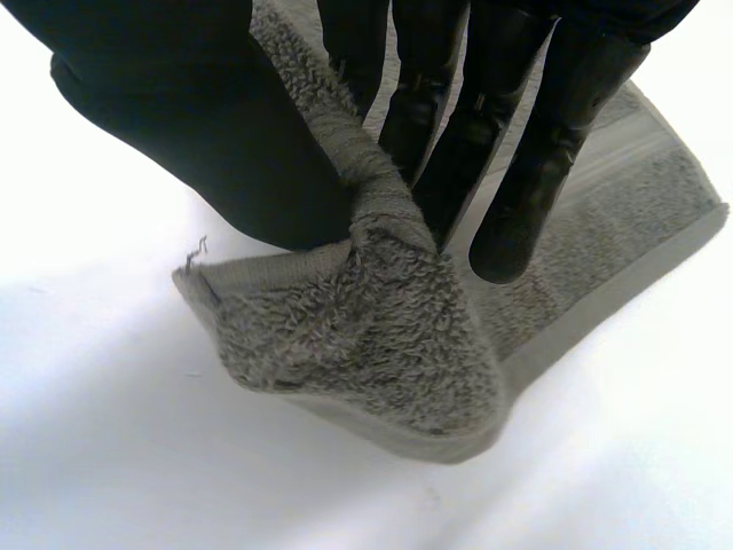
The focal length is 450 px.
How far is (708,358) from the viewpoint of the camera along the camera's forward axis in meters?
0.322

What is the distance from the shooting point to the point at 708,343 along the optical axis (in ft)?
1.064

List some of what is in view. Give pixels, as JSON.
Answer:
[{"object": "towel", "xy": [368, 321]}]

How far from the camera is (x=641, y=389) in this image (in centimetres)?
30.7

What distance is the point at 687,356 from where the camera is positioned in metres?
0.319

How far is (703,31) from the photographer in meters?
0.414

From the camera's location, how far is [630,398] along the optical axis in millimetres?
304

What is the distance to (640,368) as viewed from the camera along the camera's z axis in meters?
0.310
